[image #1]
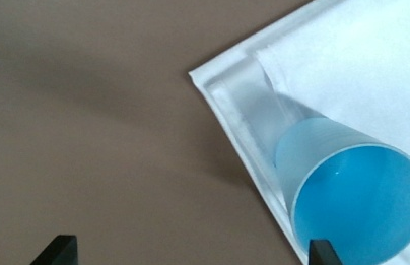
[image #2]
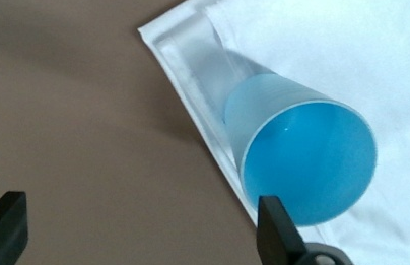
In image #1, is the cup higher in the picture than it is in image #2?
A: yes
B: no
B

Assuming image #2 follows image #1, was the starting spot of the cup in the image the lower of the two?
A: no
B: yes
B

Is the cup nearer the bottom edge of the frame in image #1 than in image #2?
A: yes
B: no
A

